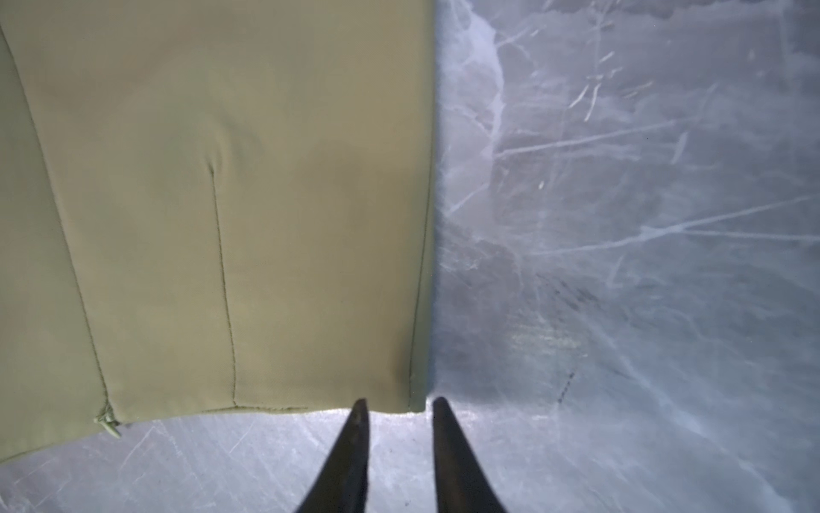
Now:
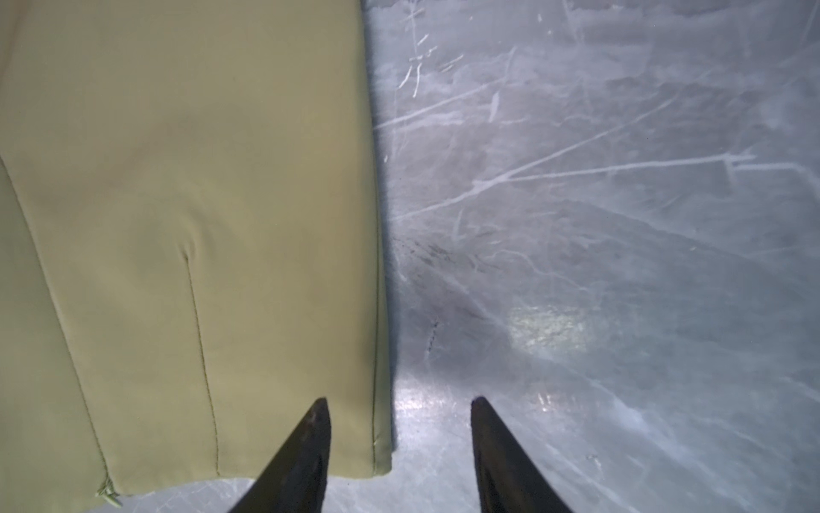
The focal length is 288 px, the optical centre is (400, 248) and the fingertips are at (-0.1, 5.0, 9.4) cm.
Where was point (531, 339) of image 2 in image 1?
[680, 408]
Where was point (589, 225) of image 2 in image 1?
[770, 296]
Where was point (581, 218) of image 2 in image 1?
[761, 287]
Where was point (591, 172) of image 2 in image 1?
[782, 239]
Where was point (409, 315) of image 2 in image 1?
[542, 361]
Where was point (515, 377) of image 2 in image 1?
[654, 445]
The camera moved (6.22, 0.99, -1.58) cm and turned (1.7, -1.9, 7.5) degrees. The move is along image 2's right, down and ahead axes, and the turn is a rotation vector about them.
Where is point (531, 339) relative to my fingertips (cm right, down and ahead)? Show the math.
Match in image 1: (680, 408)
Lens distortion: small
With the camera's turn undone = (680, 408) rotated by (-1.7, 1.9, -7.5) degrees = (724, 384)
Parallax in x = 724 - 531 = 193 px
Pixels from centre = 724 - 400 = 324 px
Depth = (focal length × move right - pixels from centre × move ahead) / parallax = (288 × 6.22 - 324 × (-1.58)) / 193 = (1791.36 - (-511.92)) / 193 = 2303.28 / 193 = 11.9 cm
Right of the camera ≈ 5.4 cm
Down from the camera ≈ 3.5 cm
Offset = (right, down, depth) - fingertips = (5.4, 3.5, 11.9) - (-0.1, 5.0, 9.4) = (5.5, -1.5, 2.5) cm
Between the fingers? no
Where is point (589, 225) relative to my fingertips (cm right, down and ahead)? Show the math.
Match in image 1: (770, 296)
Lens distortion: small
With the camera's turn undone = (770, 296) rotated by (-1.7, 1.9, -7.5) degrees = (802, 255)
Parallax in x = 802 - 589 = 213 px
Pixels from centre = 802 - 400 = 402 px
Depth = (focal length × move right - pixels from centre × move ahead) / parallax = (288 × 6.22 - 402 × (-1.58)) / 213 = (1791.36 - (-635.16)) / 213 = 2426.52 / 213 = 11.4 cm
Right of the camera = (x - centre x) × depth / focal length = (589 - 400) × 11.4 / 288 = 7.5 cm
Down from the camera = (y - centre y) × depth / focal length = (225 - 248) × 11.4 / 288 = -0.9 cm
Offset = (right, down, depth) - fingertips = (7.5, -0.9, 11.4) - (-0.1, 5.0, 9.4) = (7.6, -5.9, 2.0) cm
Between the fingers? no
